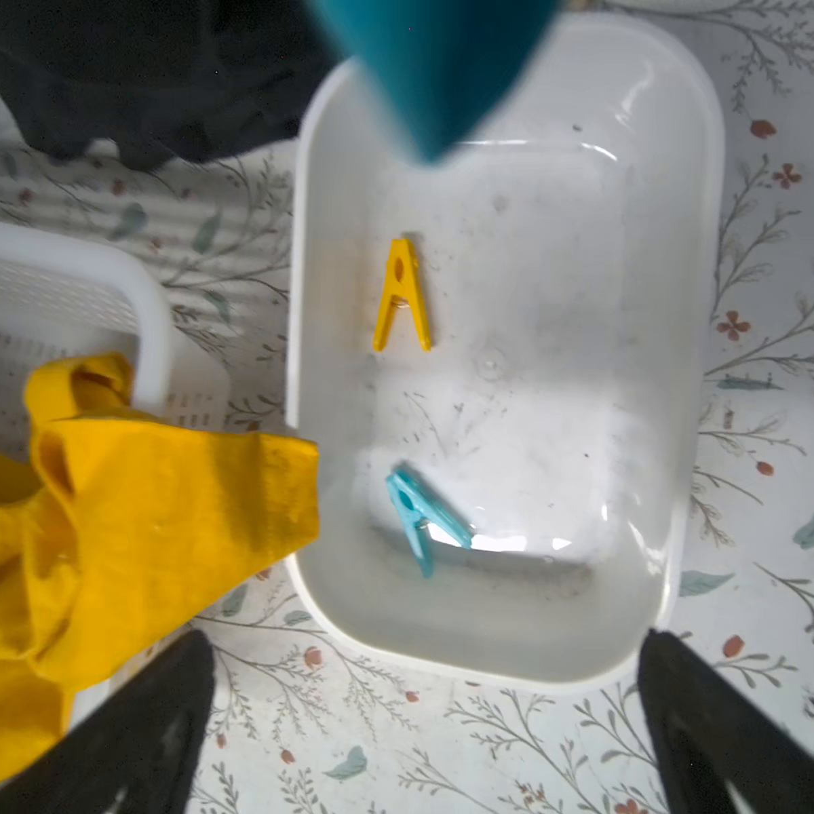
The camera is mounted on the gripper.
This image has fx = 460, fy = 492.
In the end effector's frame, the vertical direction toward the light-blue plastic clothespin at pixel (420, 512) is down.
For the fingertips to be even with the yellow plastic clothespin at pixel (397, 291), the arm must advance 18 cm.
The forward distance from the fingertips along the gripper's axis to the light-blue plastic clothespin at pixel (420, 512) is 14 cm.
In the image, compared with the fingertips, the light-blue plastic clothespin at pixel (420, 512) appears higher.
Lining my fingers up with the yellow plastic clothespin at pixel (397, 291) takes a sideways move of 2 cm left.
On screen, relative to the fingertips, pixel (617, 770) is lower.
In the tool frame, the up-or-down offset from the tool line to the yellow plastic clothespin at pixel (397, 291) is 3 cm up.
